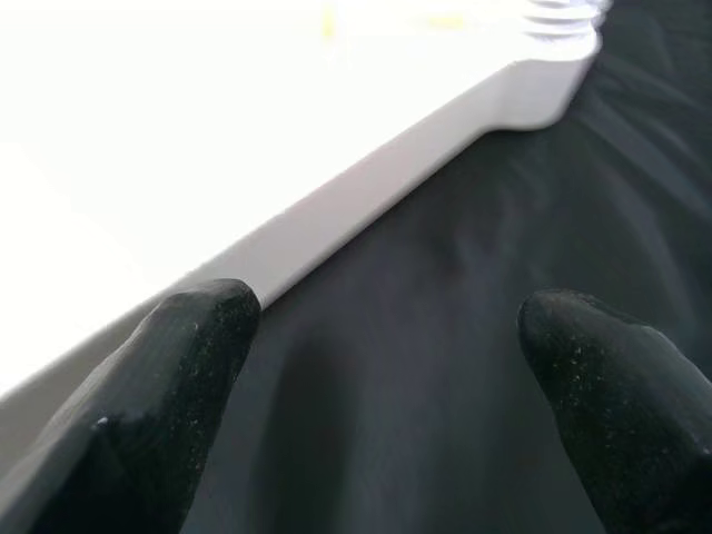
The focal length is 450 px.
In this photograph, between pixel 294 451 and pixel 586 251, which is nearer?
pixel 294 451

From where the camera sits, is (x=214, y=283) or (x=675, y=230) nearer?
(x=214, y=283)

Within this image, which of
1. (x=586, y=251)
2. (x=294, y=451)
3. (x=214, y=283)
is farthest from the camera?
(x=586, y=251)

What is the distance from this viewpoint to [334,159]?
162 mm

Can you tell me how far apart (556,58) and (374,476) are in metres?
0.19

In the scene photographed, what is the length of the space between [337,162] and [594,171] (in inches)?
5.85

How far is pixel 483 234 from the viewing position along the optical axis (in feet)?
0.64

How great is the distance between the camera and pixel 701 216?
209 mm

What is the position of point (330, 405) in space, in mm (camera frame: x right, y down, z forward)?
(-8, 45, 141)

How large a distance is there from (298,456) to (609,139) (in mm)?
232

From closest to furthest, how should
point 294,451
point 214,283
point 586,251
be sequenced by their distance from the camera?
point 214,283 < point 294,451 < point 586,251

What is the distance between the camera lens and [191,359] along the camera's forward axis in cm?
6.8

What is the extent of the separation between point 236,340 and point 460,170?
0.17 meters

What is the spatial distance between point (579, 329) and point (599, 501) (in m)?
0.03

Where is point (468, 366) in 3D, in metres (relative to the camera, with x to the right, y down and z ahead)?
(0.038, 0.036, 0.152)

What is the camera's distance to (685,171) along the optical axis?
0.23 m

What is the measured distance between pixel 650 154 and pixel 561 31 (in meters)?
0.09

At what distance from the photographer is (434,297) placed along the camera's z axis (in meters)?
0.17

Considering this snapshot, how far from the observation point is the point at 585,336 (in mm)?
77

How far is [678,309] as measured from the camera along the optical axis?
0.563ft

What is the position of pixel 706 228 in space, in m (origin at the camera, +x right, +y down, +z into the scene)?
(0.159, -0.015, 0.203)

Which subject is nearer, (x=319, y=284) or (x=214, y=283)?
(x=214, y=283)

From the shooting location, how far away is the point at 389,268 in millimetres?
177
